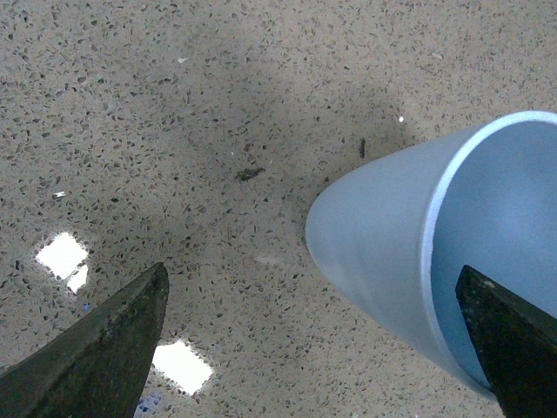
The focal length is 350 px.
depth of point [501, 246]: 14.0 cm
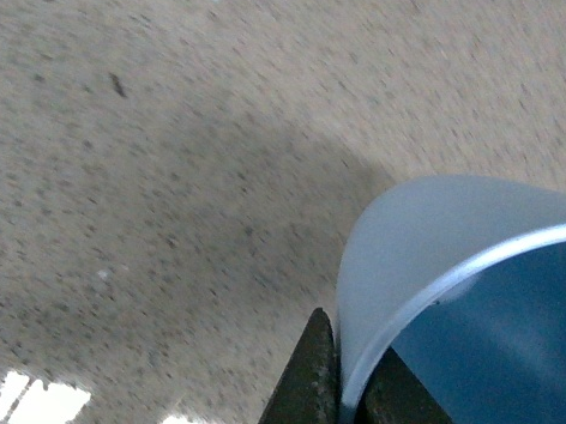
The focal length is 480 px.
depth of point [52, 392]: 18.2 cm
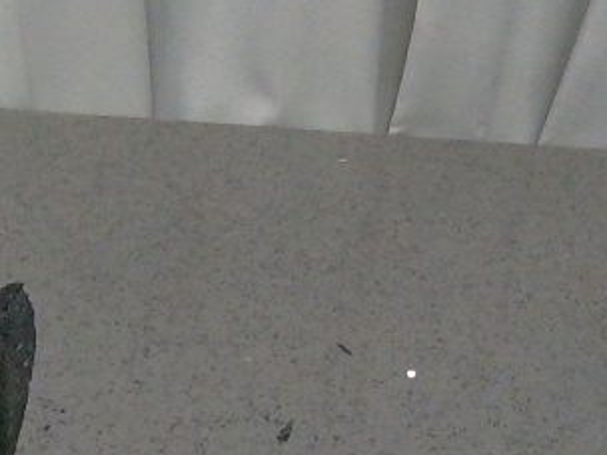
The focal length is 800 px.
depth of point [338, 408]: 44.2 cm
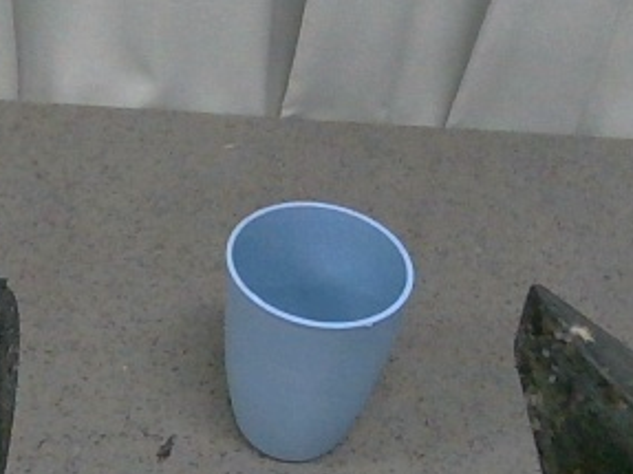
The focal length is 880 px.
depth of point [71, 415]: 42.7 cm
